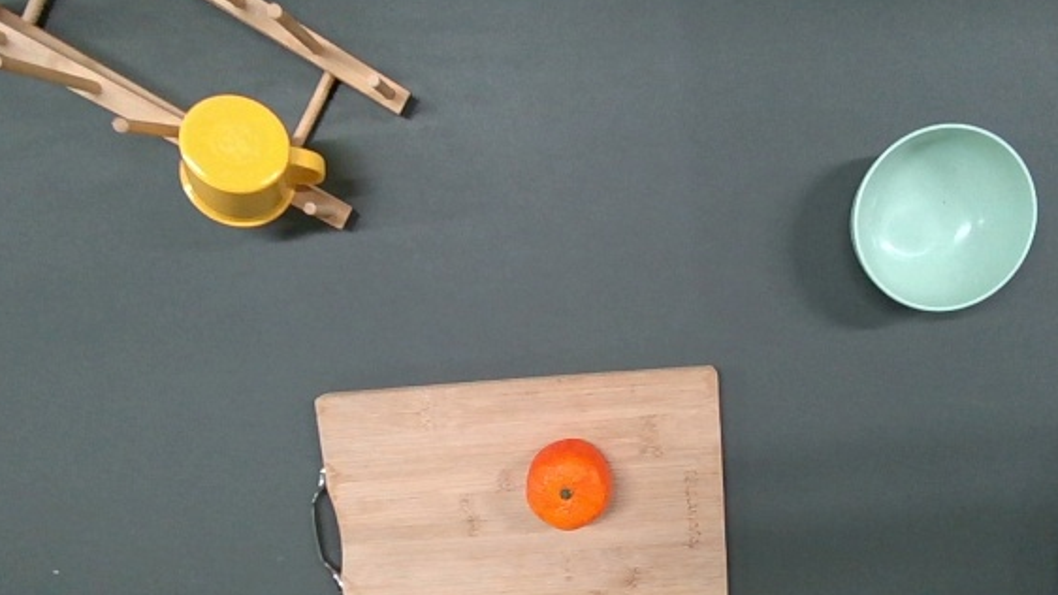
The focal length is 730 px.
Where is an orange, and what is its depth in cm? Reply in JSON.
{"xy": [569, 479], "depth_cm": 54.9}
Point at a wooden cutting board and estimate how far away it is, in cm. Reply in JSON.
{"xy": [452, 569], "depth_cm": 62.4}
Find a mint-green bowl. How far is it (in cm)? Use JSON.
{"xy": [945, 200], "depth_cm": 56.9}
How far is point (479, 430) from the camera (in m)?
0.60
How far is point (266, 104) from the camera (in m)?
0.57
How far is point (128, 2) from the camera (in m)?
0.56
